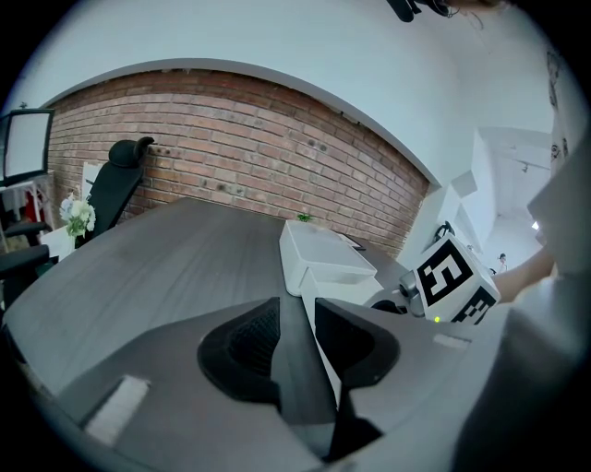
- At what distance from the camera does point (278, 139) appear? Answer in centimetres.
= 61.4
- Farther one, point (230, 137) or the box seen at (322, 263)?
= point (230, 137)
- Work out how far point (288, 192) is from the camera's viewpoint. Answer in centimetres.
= 73.0
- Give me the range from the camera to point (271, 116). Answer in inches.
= 22.0
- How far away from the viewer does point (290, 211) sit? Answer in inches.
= 30.5
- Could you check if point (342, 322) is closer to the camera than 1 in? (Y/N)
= N
